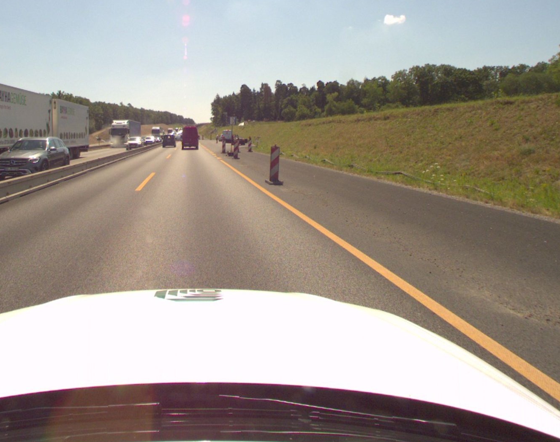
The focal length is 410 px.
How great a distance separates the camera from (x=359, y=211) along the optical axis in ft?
29.6

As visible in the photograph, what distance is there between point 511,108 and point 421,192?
985 cm

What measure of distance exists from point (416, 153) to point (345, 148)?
29.1 ft

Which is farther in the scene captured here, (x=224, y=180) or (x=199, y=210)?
(x=224, y=180)

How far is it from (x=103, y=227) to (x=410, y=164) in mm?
16119

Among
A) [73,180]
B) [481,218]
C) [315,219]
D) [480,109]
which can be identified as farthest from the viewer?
[480,109]

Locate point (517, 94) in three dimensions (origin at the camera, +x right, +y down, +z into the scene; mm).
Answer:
(10084, -5624, 20129)

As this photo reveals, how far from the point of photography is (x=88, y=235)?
612 cm

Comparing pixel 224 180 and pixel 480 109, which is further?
pixel 480 109

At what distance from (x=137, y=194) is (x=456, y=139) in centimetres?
1479

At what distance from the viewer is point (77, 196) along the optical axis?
1012 centimetres

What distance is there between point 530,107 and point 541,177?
5857 millimetres

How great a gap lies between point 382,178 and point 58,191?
38.3ft

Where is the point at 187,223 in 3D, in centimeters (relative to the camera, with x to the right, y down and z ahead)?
(-167, 7, 731)

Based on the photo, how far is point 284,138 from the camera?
4909 centimetres

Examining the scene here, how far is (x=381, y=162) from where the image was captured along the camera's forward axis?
72.5 feet

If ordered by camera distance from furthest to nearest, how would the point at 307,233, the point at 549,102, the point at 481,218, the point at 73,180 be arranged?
the point at 549,102
the point at 73,180
the point at 481,218
the point at 307,233

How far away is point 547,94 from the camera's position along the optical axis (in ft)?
59.7

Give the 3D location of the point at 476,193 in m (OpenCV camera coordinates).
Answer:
(4.94, -0.84, 12.34)

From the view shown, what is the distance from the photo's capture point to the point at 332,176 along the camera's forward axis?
16454mm

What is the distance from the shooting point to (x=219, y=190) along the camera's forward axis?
11784 mm

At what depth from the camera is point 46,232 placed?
6.16 meters

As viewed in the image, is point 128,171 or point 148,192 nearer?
point 148,192
